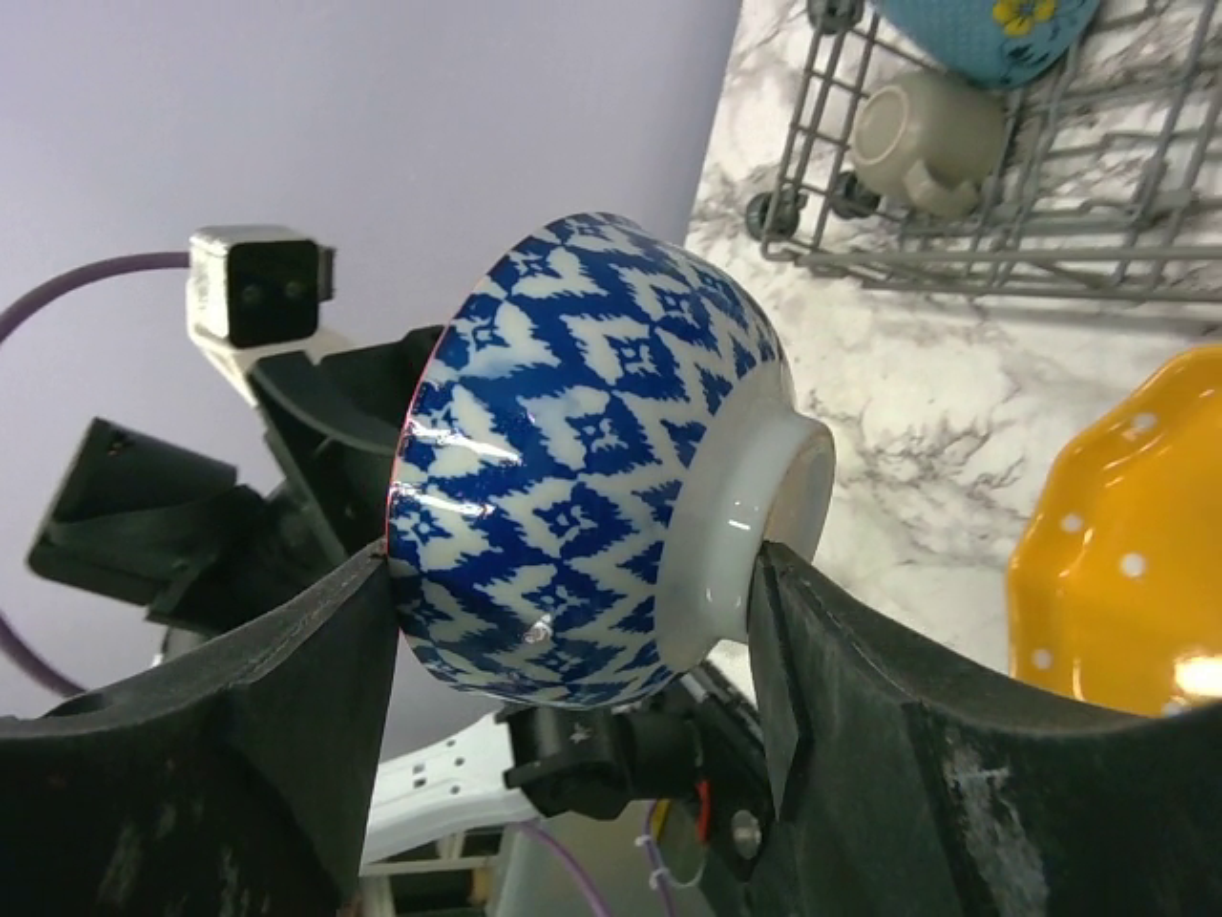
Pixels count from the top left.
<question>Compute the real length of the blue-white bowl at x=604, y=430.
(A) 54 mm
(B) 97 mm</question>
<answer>(B)</answer>
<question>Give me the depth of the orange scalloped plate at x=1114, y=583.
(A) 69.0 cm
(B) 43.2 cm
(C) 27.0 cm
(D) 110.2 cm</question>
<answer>(C)</answer>
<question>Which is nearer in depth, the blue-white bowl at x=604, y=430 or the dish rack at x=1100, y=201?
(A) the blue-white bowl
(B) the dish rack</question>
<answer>(A)</answer>
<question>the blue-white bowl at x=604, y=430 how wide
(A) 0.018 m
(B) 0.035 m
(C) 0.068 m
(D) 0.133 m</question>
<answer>(C)</answer>
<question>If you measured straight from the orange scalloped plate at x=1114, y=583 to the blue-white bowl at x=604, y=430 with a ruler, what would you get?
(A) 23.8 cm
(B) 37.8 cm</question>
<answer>(A)</answer>
